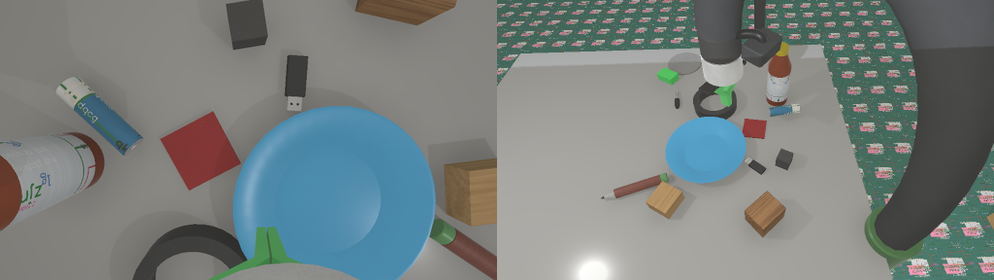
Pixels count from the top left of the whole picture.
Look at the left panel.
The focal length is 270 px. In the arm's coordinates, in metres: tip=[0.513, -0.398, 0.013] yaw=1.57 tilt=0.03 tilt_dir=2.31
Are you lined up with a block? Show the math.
Block: at (471, 191)
Where the gripper would land: (256, 192)
Error right in the image: about 0.171 m
Error up in the image: about 0.004 m
Image right, in the arm's axes = (cos(yaw), sin(yaw)) = (cos(1.57), sin(1.57)) = (0.001, 1.000)
Image up, in the arm's axes = (-sin(yaw), cos(yaw)) = (-1.000, 0.001)
Move = error right * image right + error up * image up = 0.171 * (0.001, 1.000) + 0.004 * (-1.000, 0.001) = (-0.004, 0.171) m
Target = tip + move = (0.513, -0.398) + (-0.004, 0.171) = (0.509, -0.227) m
Distance to move = sqrt((-0.004)^2 + 0.171^2) = 0.171 m
Lined up (within 0.02 m)? 0.171 >= 0.02, so no
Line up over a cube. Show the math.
Cube: at (247, 23)
Where the gripper would land: (256, 192)
Error right in the image: about -0.008 m
Error up in the image: about 0.131 m
Image right, in the arm's axes = (cos(yaw), sin(yaw)) = (cos(1.57), sin(1.57)) = (0.001, 1.000)
Image up, in the arm's axes = (-sin(yaw), cos(yaw)) = (-1.000, 0.001)
Move = error right * image right + error up * image up = -0.008 * (0.001, 1.000) + 0.131 * (-1.000, 0.001) = (-0.131, -0.008) m
Target = tip + move = (0.513, -0.398) + (-0.131, -0.008) = (0.382, -0.406) m
Distance to move = sqrt((-0.131)^2 + (-0.008)^2) = 0.131 m
Already lined up (within 0.02 m)? 0.131 >= 0.02, so no
